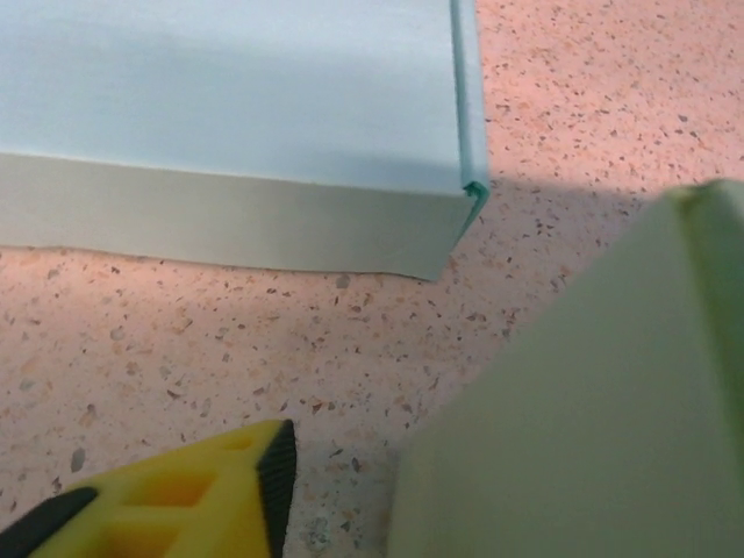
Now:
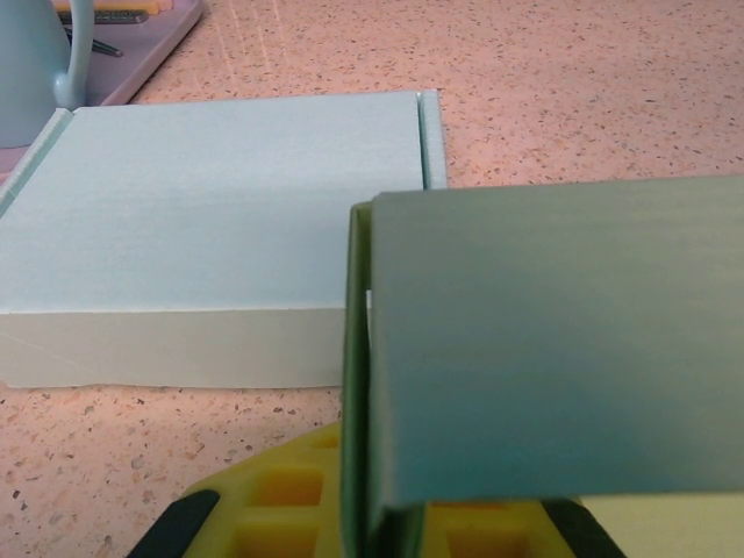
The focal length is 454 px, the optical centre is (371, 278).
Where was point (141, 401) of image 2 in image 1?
[115, 270]
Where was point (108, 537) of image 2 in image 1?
[91, 406]
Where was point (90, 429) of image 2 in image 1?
[56, 295]
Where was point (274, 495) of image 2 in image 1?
on the gripper
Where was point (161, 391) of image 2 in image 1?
[138, 260]
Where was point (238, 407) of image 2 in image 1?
[228, 285]
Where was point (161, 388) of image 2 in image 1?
[138, 258]
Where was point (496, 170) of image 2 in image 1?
[505, 66]
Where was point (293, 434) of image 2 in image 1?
[289, 316]
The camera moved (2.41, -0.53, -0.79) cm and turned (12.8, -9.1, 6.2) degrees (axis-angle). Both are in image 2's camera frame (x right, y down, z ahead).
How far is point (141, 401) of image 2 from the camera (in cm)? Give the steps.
Same point in image 1: (115, 270)
Lens distortion: small
Corrected for the turn = (115, 270) rotated by (-12.8, 9.1, -6.2) degrees = (204, 393)
Shift in x = 204 - 141 = 63 px
Pixels from centre = 204 - 371 = -167 px
Depth = (focal length × move right - pixels from centre × move ahead) / shift = (454 × 2.41 - (-167) × (-0.79)) / 63 = (1094.14 - 131.93) / 63 = 962.21 / 63 = 15.3 cm
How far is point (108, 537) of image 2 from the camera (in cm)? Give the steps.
Same point in image 1: (91, 406)
Lens distortion: small
Corrected for the turn = (91, 406) rotated by (-12.8, 9.1, -6.2) degrees = (182, 536)
Shift in x = 182 - 108 = 74 px
Pixels from centre = 182 - 371 = -189 px
Depth = (focal length × move right - pixels from centre × move ahead) / shift = (454 × 2.41 - (-189) × (-0.79)) / 74 = (1094.14 - 149.31) / 74 = 944.83 / 74 = 12.8 cm
